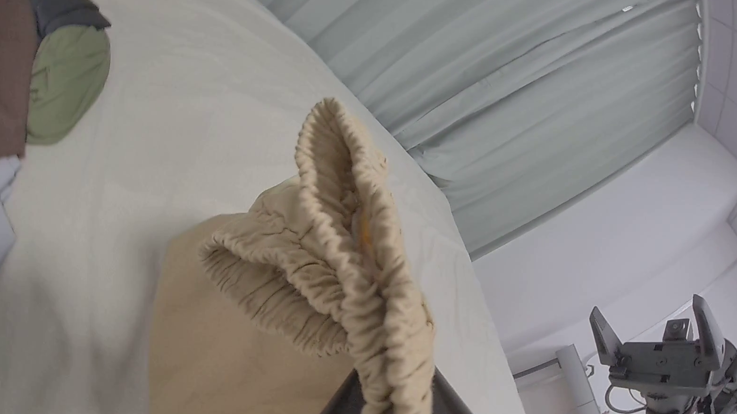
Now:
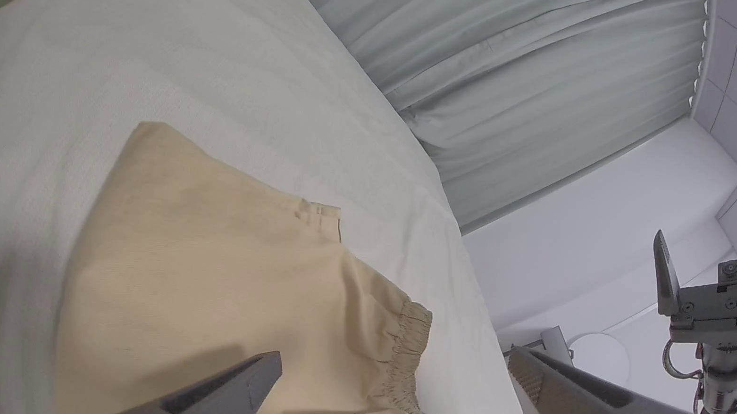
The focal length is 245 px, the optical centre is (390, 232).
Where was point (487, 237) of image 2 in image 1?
[499, 260]
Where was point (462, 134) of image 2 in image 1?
[468, 166]
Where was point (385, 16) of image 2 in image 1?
[390, 64]
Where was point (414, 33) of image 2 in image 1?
[418, 77]
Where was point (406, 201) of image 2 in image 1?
[415, 249]
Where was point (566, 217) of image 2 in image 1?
[576, 236]
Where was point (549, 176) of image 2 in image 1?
[556, 198]
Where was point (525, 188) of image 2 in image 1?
[534, 211]
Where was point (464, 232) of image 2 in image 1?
[475, 257]
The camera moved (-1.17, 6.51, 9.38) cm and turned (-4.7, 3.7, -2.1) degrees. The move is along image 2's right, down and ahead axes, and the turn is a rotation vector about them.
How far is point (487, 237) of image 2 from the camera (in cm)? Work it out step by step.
Match in image 1: (499, 260)
Lens distortion: small
Corrected for the turn = (499, 260) rotated by (4.7, -3.7, 2.1) degrees = (479, 243)
Shift in x = 479 - 487 = -8 px, too small to triangulate
Estimated depth ≈ 201.8 cm
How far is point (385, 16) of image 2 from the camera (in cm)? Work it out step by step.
Match in image 1: (390, 64)
Lens distortion: too large to triangulate
Estimated depth ≈ 81.5 cm
